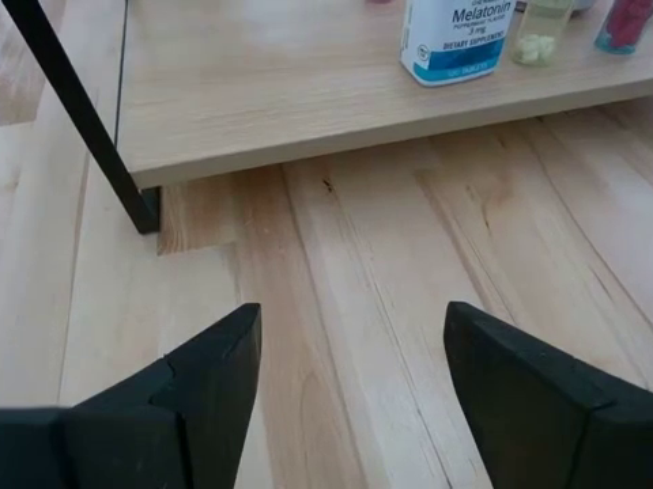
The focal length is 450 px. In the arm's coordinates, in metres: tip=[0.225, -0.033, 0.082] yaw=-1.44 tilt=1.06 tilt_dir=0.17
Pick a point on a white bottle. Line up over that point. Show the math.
White bottle: pixel (455, 29)
Where the gripper would land: (359, 440)
Error right in the picture ~ 0.054 m
Error up in the picture ~ 0.165 m
Picture right, in the arm's axes = (cos(yaw), sin(yaw)) = (cos(-1.44), sin(-1.44)) = (0.130, -0.991)
Picture up, in the arm's axes = (-sin(yaw), cos(yaw)) = (0.991, 0.130)
Move = error right * picture right + error up * picture up = 0.054 * (0.130, -0.991) + 0.165 * (0.991, 0.130) = (0.171, -0.032) m
New position = tip + move = (0.225, -0.033) + (0.171, -0.032) = (0.396, -0.065) m
Length of the move = sqrt(0.171**2 + (-0.032)**2) = 0.174 m
Already lined up (within 0.02 m)? 0.174 >= 0.02, so no
